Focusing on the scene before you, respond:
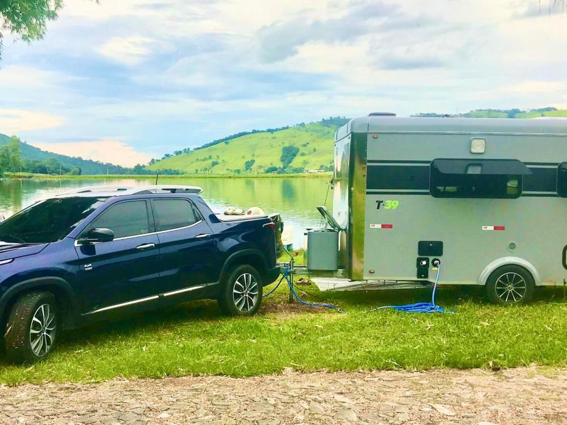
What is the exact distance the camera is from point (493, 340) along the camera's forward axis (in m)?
7.76

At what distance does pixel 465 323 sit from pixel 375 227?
2.12 metres

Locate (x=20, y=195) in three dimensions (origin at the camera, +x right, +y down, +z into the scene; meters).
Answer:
(-14.34, -0.93, 35.09)

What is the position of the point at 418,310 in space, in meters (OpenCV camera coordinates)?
(2.02, 1.48, 9.79)

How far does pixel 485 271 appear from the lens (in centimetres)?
1027

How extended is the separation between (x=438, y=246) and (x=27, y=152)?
74649 millimetres

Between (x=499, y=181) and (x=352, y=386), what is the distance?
5.47 m

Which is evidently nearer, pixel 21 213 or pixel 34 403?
pixel 34 403

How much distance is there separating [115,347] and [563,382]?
15.8ft

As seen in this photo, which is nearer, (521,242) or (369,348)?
(369,348)

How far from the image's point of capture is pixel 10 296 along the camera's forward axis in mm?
6695

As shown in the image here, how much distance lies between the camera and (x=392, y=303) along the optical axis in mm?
10819

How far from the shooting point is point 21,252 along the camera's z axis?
697 cm

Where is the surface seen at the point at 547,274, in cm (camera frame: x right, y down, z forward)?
(416, 98, 1036)

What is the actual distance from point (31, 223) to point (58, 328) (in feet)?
4.95

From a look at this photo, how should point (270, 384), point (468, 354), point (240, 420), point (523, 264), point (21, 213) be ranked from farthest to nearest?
point (523, 264) > point (21, 213) > point (468, 354) > point (270, 384) > point (240, 420)

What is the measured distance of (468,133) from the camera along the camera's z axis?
33.1 ft

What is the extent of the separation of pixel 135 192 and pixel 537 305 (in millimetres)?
6414

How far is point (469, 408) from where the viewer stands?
5212 millimetres

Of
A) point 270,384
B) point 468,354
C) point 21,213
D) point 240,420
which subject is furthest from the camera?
point 21,213

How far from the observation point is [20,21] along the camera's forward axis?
20935 millimetres

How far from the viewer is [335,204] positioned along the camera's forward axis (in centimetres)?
1145
